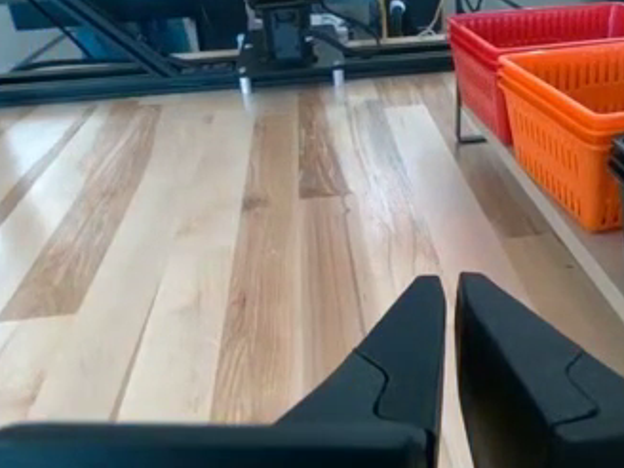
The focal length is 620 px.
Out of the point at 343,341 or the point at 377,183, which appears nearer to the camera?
the point at 343,341

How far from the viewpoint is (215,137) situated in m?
0.642

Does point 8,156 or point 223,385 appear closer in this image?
point 223,385

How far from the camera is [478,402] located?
0.082 m

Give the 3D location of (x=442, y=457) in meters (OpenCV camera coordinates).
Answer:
(0.057, 0.096, 0.265)

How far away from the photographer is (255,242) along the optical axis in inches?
17.92

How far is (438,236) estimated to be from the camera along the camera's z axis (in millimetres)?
434

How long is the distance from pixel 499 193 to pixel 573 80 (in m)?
0.116

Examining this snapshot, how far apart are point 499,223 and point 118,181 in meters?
0.336

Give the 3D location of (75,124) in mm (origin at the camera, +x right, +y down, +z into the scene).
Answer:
(-260, -123, 711)

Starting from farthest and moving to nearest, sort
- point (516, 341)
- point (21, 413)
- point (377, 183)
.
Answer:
1. point (377, 183)
2. point (21, 413)
3. point (516, 341)

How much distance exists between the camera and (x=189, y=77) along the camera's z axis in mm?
788

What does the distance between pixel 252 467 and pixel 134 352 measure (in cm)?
34.5

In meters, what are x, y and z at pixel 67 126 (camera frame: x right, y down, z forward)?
(-0.266, -0.120, 0.706)

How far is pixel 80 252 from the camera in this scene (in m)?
0.464

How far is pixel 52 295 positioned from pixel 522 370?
40.0cm

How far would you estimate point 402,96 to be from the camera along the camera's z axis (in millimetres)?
712

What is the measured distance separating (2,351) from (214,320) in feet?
0.384

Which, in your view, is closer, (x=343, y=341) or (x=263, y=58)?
(x=343, y=341)

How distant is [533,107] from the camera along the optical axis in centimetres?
34.9

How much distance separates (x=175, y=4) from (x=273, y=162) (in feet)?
2.527

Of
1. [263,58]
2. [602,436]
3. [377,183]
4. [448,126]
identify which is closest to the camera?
[602,436]

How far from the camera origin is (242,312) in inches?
15.07
